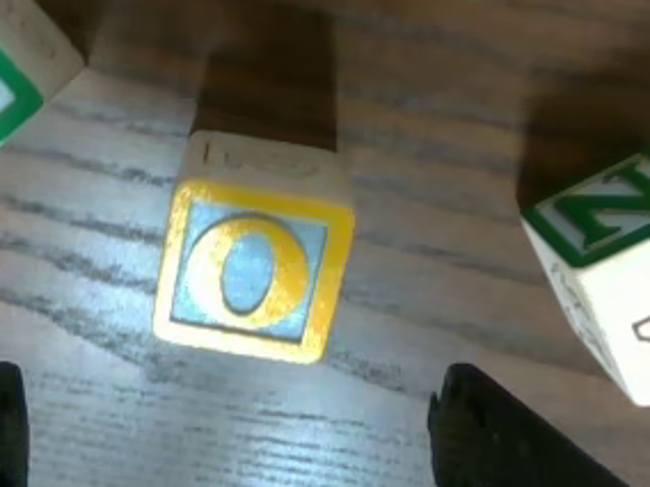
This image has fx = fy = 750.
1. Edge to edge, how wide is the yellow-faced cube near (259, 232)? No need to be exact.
1 inch
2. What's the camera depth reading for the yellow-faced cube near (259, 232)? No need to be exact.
5 inches
